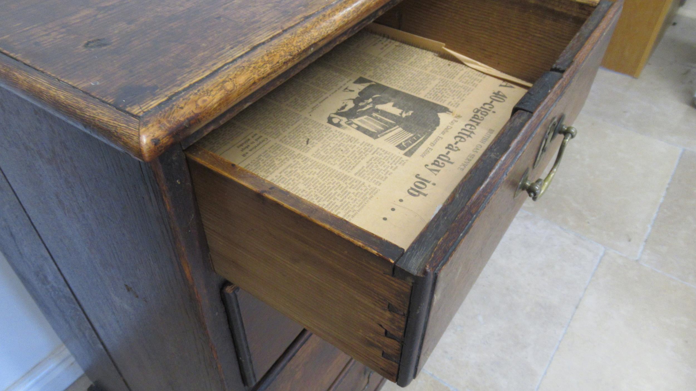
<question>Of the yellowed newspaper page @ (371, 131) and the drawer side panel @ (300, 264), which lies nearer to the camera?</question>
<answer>the drawer side panel</answer>
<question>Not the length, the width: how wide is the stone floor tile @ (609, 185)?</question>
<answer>335 millimetres</answer>
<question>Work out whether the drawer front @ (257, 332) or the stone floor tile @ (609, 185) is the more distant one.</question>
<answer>the stone floor tile</answer>
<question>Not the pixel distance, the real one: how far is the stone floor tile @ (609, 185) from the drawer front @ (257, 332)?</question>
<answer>1293 millimetres</answer>
